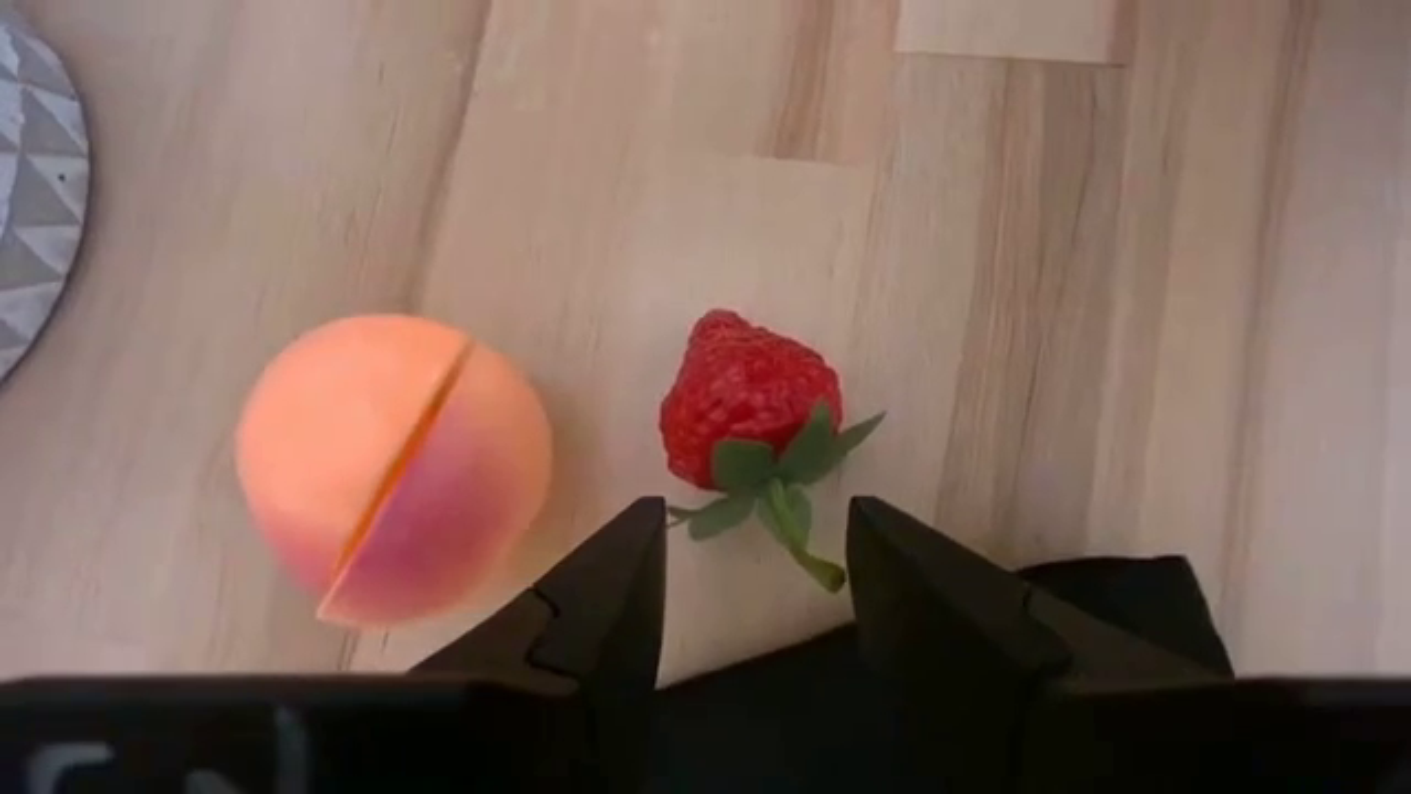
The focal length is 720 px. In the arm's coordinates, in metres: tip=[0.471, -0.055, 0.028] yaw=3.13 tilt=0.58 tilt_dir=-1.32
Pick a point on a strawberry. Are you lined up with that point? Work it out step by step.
Strawberry: pixel (752, 406)
Where the gripper would land: (773, 524)
Error right in the image ≈ -0.003 m
Error up in the image ≈ 0.018 m
Image right, in the arm's axes = (cos(yaw), sin(yaw)) = (cos(3.13), sin(3.13)) = (-1.000, 0.012)
Image up, in the arm's axes = (-sin(yaw), cos(yaw)) = (-0.012, -1.000)
Move = error right * image right + error up * image up = -0.003 * (-1.000, 0.012) + 0.018 * (-0.012, -1.000) = (0.003, -0.018) m
Goal = tip + move = (0.471, -0.055) + (0.003, -0.018) = (0.474, -0.073) m
Length of the move = sqrt(0.003^2 + (-0.018)^2) = 0.018 m
Lined up (within 0.02 m)? 0.018 < 0.02, so yes
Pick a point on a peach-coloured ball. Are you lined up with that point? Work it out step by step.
Peach-coloured ball: pixel (393, 451)
Where the gripper would land: (773, 524)
Error right in the image ≈ -0.053 m
Error up in the image ≈ 0.009 m
Image right, in the arm's axes = (cos(yaw), sin(yaw)) = (cos(3.13), sin(3.13)) = (-1.000, 0.012)
Image up, in the arm's axes = (-sin(yaw), cos(yaw)) = (-0.012, -1.000)
Move = error right * image right + error up * image up = -0.053 * (-1.000, 0.012) + 0.009 * (-0.012, -1.000) = (0.053, -0.010) m
Goal = tip + move = (0.471, -0.055) + (0.053, -0.010) = (0.524, -0.065) m
Length of the move = sqrt(0.053^2 + (-0.010)^2) = 0.054 m
Lined up (within 0.02 m)? 0.054 >= 0.02, so no
